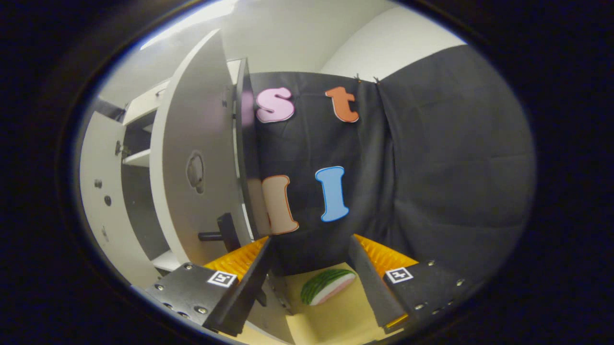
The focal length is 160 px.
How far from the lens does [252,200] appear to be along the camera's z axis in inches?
13.37

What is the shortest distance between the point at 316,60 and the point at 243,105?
218.4cm

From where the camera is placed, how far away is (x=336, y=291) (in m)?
0.525

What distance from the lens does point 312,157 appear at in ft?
2.467

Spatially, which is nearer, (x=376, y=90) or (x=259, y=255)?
(x=259, y=255)

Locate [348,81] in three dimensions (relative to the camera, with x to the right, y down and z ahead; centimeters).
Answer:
(28.4, -74.4, 84.5)

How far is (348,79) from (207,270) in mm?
1192

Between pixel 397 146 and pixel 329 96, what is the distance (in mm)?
553

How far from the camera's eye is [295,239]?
28.52 inches

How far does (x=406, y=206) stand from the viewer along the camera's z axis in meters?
0.797

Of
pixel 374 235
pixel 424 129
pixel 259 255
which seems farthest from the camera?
pixel 374 235

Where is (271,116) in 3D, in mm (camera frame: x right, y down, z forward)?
(-179, -339, 696)

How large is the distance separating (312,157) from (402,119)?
65.0cm

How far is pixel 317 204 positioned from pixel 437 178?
0.671 meters

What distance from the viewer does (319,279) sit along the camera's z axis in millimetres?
560

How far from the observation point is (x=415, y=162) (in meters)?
0.736

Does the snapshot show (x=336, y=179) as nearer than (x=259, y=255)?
No

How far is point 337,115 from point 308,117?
6.99 inches

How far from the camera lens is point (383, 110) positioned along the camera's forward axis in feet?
2.887

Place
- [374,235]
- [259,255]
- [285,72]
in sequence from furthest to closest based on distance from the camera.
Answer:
1. [374,235]
2. [285,72]
3. [259,255]

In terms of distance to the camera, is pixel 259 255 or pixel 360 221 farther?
pixel 360 221

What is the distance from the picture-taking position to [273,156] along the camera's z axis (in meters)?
0.699

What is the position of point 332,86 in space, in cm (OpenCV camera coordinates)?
(15.6, -63.6, 80.6)
